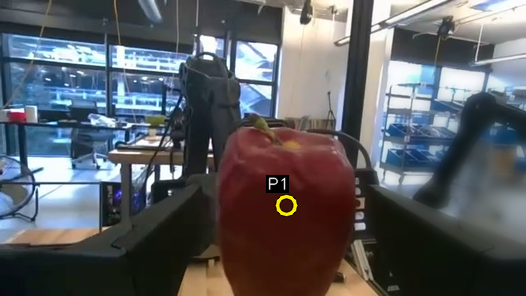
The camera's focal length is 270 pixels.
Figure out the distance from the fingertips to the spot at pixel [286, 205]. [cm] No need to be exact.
2

